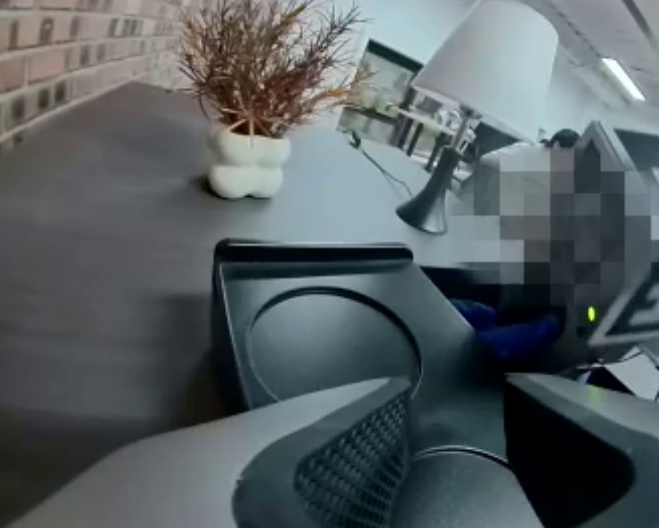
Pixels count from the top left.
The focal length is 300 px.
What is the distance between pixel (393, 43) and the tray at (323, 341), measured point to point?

Best guess: 356.5 cm.

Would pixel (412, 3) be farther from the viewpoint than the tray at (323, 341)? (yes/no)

Yes.

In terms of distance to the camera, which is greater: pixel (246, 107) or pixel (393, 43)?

Pixel (393, 43) is the farther one.

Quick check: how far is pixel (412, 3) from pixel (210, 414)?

approx 368.1 cm

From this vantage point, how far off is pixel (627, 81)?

Roughly 208.5 cm from the viewpoint.

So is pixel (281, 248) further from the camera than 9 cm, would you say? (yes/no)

Yes.

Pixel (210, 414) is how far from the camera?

Estimated at 18.2 cm.

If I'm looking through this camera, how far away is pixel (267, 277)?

17.9 cm.

